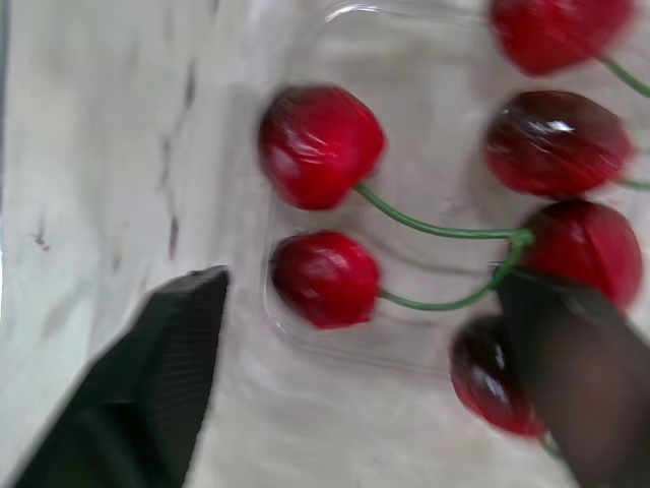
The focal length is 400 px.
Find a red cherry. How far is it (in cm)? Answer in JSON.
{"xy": [321, 137], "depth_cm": 8.7}
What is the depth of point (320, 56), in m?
0.10
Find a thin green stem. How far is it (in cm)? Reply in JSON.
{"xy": [522, 236], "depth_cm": 9.4}
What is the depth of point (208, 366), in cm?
8.8
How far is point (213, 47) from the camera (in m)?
0.11
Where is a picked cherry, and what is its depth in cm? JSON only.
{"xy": [485, 383], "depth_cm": 9.1}
